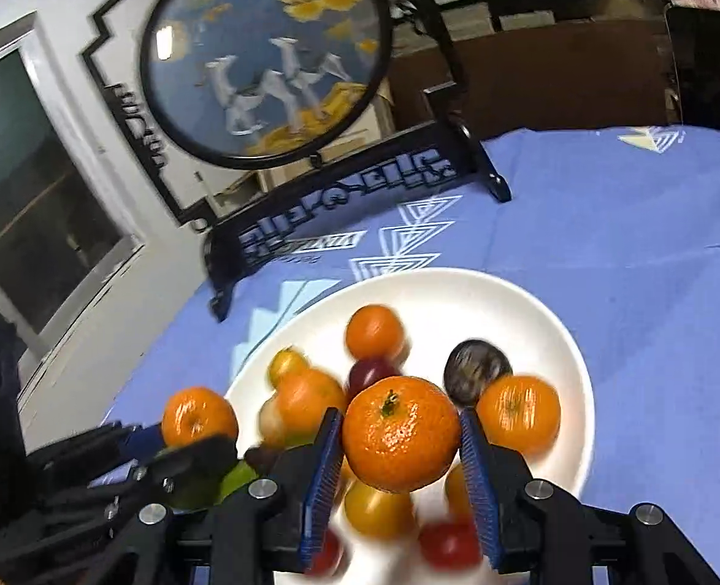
How far is it from the spot at pixel 643,103 over to the spot at pixel 156,62? Measure in m. Number only. 1.11
Distance to the spot at pixel 379,67 exceeds distance to the spot at pixel 325,576 by how much? Measure in m. Number only. 0.22
depth of the spot at pixel 643,103
Measure in m. Number only. 0.72
Compute the depth of the spot at pixel 275,106 in camera coordinates. Measure in m. Number only. 0.40
Find the depth of the spot at pixel 156,62. Measure in m. Number only. 0.35
checking depth order, the spot at pixel 207,429 or the spot at pixel 451,117 nearer the camera? spot at pixel 207,429
